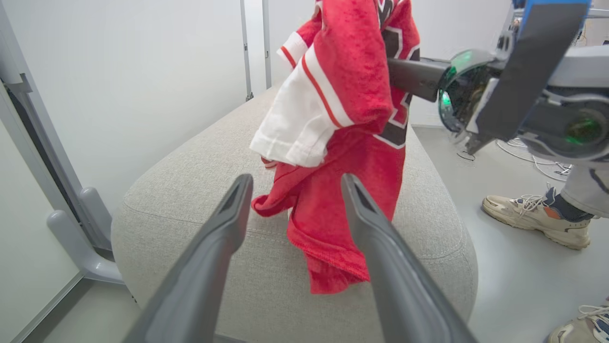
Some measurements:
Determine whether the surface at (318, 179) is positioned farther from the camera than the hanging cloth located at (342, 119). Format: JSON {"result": true}
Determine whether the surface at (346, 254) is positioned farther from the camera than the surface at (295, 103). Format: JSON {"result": true}
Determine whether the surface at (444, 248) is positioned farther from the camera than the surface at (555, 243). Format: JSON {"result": false}
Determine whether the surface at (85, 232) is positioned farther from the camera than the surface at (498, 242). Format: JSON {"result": false}
